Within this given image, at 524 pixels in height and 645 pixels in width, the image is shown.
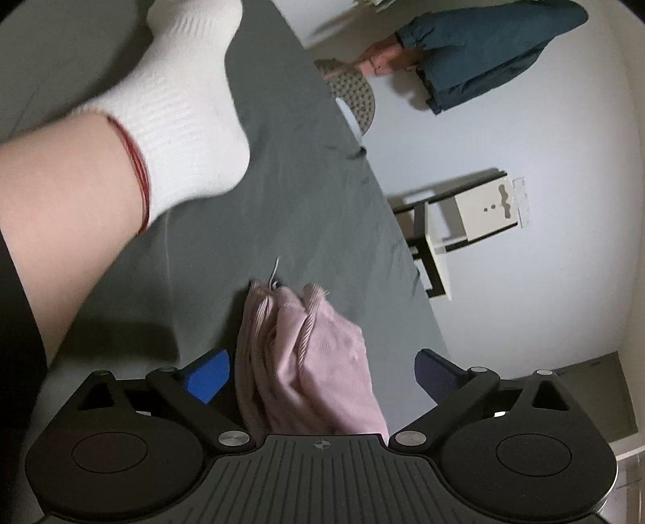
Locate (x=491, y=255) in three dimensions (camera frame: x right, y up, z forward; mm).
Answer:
(1101, 199, 1772)

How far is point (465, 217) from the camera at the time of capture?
5.237 feet

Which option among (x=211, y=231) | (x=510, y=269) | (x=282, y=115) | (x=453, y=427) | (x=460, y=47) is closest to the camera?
(x=453, y=427)

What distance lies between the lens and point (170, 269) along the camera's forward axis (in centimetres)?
16.0

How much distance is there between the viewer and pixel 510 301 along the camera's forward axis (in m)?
1.948

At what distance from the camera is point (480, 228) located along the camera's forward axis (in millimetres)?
1627

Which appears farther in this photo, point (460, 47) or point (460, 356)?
point (460, 356)

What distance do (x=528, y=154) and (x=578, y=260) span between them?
2.878 feet

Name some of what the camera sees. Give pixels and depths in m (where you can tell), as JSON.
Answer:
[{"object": "pink ribbed garment", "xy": [311, 363]}, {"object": "white sock", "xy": [177, 113]}, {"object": "grey bed sheet", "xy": [282, 181], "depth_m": 0.278}, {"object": "white floor", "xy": [524, 282], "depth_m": 1.818}]

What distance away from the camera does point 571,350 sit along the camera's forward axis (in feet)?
6.756

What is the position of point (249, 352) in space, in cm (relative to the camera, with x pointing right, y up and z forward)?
(-4.4, -4.0, 17.9)

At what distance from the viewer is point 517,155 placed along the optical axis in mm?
1328

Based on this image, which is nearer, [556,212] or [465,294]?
[556,212]

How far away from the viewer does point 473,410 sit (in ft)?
0.232

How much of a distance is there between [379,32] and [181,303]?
1519mm

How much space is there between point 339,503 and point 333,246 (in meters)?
0.304

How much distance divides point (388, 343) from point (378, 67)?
1149mm

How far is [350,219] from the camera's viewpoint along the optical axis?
392 mm
